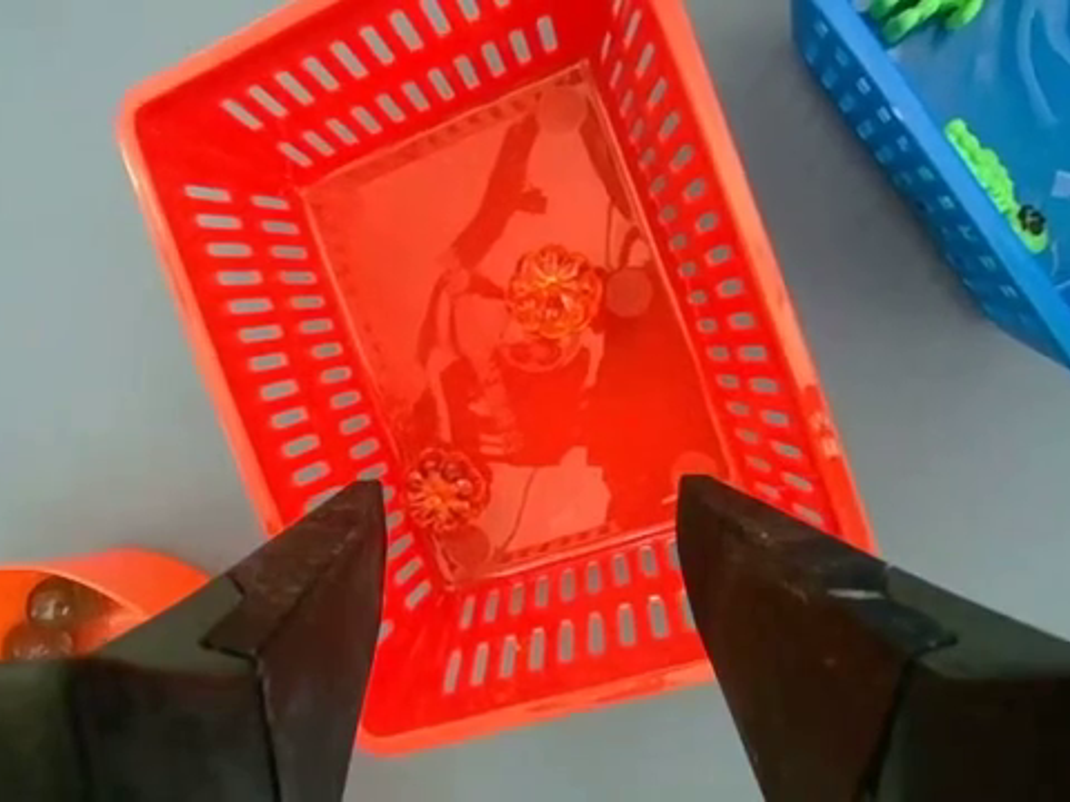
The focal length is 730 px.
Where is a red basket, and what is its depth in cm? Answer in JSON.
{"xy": [442, 179], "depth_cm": 19.5}
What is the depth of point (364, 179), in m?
0.20
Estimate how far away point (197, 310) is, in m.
0.15
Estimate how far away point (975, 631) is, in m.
0.06
